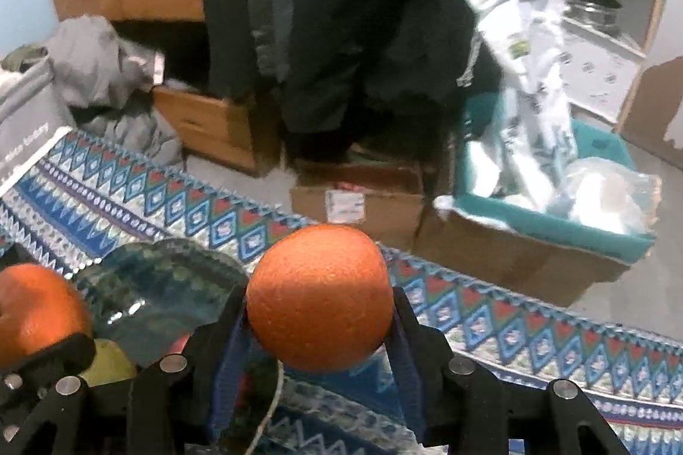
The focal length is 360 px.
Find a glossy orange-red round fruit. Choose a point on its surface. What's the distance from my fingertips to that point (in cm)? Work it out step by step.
Where the fingertips would meet: pixel (320, 306), depth: about 12.9 cm
Glossy orange-red round fruit: pixel (320, 304), depth: about 9.1 cm
Ahead = object depth - fingertip depth = 9.1 - 12.9 = -3.8 cm
Right of the fingertips: about 0.0 cm
Down from the fingertips: about -1.1 cm
Straight-line distance = sqrt(ahead^2 + right^2 + down^2) = sqrt((-3.8)^2 + 0.0^2 + (-1.1)^2) = 4.0 cm
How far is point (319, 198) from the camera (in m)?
0.721
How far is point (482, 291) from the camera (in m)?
0.309
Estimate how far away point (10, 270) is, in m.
0.121
